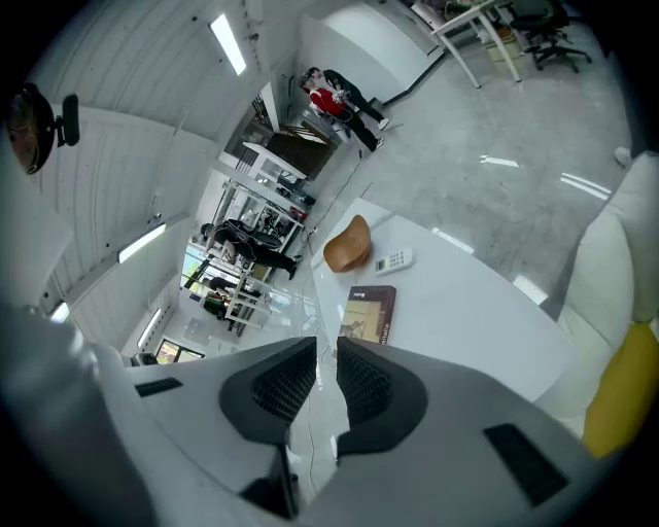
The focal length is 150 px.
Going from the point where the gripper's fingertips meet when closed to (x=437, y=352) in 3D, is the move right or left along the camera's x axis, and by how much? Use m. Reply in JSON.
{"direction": "right", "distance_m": 0.227}

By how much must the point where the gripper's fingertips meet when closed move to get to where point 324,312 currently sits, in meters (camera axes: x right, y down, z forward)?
(-0.011, 0.151, 0.536)

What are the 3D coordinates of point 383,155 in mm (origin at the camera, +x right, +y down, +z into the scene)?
(767, -1525, 1897)

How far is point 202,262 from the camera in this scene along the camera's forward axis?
442.7 centimetres

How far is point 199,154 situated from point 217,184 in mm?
1069

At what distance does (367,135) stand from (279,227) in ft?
9.332

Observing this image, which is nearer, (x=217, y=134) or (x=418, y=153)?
(x=418, y=153)

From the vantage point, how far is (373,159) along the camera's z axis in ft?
6.976

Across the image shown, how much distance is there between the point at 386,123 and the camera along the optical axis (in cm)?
223.3

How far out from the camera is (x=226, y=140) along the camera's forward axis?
9.318 ft

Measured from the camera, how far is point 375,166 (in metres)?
1.983

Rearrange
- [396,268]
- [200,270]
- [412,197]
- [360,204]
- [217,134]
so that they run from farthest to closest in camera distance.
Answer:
1. [200,270]
2. [217,134]
3. [412,197]
4. [360,204]
5. [396,268]

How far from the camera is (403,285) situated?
0.393m

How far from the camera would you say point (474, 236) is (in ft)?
2.174

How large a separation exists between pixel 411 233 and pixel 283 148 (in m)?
6.187

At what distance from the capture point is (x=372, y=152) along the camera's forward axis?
227.1 centimetres

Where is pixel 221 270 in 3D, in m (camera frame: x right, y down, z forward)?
(-3.441, 0.205, 4.469)

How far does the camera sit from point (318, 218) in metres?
3.039

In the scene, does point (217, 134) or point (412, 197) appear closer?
point (412, 197)

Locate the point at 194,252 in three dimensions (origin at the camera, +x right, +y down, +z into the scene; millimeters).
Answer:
(-4462, -368, 4244)

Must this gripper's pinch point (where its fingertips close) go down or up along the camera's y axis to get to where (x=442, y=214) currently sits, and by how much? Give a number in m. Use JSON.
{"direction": "up", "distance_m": 0.381}

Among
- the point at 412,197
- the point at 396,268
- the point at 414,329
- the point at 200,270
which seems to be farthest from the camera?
the point at 200,270

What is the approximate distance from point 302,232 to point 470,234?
3327 millimetres

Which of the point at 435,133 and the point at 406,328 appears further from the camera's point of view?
the point at 435,133

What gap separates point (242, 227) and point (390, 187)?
2.249 m

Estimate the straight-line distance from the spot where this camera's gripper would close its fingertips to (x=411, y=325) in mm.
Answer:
310

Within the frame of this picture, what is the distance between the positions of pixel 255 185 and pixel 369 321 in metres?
4.152
